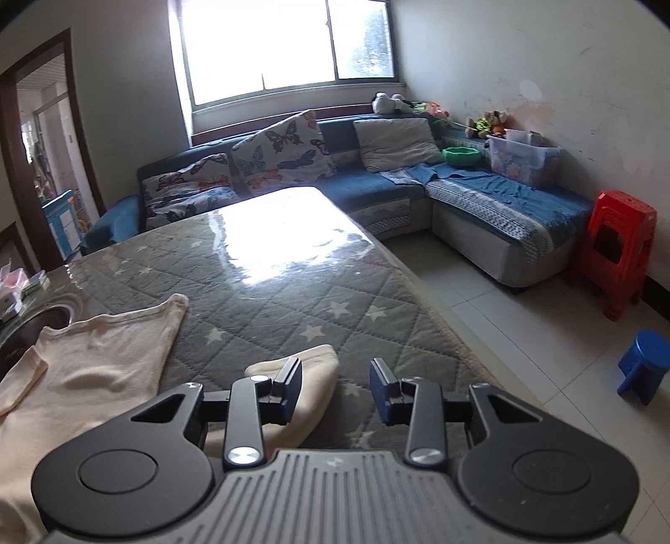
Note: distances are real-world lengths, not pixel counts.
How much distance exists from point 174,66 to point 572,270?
9.094 feet

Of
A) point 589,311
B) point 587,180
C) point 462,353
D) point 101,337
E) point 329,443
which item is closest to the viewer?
point 329,443

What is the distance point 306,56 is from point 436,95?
1298 mm

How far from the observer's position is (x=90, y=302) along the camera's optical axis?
38.9 cm

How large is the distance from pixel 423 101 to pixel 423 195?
1529 mm

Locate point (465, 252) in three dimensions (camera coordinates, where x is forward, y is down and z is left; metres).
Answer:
(1.556, -0.197, -0.701)

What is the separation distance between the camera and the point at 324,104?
2534mm

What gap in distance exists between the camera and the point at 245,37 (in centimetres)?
207.9

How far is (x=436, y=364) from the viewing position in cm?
23.7

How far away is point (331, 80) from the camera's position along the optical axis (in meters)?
2.568

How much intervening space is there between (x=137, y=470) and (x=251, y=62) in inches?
125.14

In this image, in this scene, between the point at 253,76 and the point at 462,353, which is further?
the point at 253,76

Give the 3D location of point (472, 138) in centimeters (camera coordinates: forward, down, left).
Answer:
(190.0, -109.6, -99.9)

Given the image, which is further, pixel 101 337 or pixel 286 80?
pixel 286 80

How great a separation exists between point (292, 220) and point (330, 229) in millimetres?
87

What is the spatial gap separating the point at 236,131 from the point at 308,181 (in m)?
0.860

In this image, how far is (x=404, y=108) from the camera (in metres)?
2.126

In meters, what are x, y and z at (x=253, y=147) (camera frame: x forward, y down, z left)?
(1.835, -0.929, 0.536)

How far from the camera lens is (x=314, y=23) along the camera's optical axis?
218.2 cm

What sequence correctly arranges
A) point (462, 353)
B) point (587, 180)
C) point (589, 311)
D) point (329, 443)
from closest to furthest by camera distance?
point (329, 443) → point (462, 353) → point (589, 311) → point (587, 180)

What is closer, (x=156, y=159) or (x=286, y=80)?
(x=156, y=159)

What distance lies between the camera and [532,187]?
1434mm

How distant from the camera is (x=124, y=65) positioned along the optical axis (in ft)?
4.436
